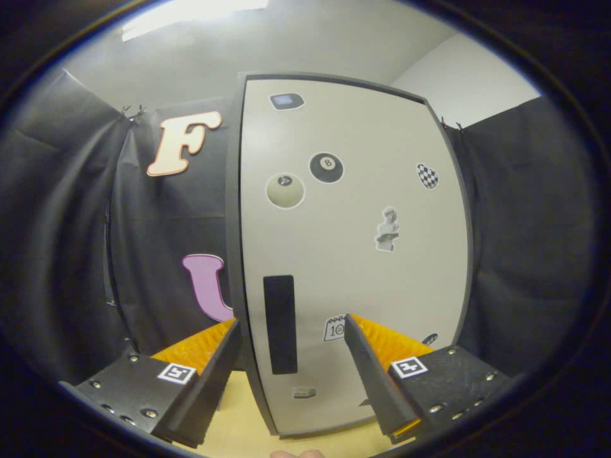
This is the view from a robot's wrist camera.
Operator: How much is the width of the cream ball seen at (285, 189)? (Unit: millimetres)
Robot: The cream ball seen at (285, 189) is approximately 40 mm in width.
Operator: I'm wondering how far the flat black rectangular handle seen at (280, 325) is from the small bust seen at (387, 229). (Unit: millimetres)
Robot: Measured in 3D, the distance from the small bust seen at (387, 229) to the flat black rectangular handle seen at (280, 325) is 171 mm.
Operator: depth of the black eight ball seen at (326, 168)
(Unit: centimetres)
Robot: The depth of the black eight ball seen at (326, 168) is 22.4 cm.
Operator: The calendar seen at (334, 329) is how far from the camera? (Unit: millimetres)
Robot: Relative to the camera, the calendar seen at (334, 329) sits at a depth of 209 mm.
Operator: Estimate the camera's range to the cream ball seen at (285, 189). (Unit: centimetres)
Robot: The cream ball seen at (285, 189) is at a depth of 21.5 cm.
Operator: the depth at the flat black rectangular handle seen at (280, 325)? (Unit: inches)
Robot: The flat black rectangular handle seen at (280, 325) lies at roughly 7.9 in from the camera.
